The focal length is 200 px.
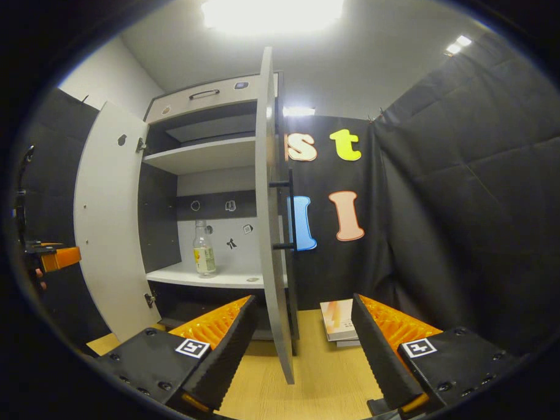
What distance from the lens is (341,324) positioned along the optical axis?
545mm

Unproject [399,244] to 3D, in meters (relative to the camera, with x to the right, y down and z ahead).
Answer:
(0.633, 0.210, 0.889)

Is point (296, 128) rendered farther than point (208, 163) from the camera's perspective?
Yes

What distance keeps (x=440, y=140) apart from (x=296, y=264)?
973 millimetres

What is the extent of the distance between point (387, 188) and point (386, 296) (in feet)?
2.445

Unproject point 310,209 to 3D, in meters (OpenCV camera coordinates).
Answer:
(0.160, -0.006, 1.023)

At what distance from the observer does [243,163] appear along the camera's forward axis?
782 mm

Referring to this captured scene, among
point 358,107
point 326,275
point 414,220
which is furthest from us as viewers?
point 358,107

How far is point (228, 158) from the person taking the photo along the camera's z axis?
71.0cm

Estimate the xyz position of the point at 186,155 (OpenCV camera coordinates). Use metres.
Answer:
(-0.343, -0.221, 0.626)

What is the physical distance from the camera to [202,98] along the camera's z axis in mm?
591

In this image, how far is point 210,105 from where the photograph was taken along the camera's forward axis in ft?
1.927

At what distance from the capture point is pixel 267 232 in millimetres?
253

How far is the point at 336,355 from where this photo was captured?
47.2 centimetres

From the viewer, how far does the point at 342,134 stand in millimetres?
1177

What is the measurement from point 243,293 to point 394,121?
132.6 centimetres

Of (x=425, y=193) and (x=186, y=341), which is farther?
(x=425, y=193)

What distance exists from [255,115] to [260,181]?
1.964 feet

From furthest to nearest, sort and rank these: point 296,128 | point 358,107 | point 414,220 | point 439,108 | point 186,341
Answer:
point 358,107
point 296,128
point 414,220
point 439,108
point 186,341

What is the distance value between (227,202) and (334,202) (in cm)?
57.4

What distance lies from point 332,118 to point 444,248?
1165mm

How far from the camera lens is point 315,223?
3.310ft
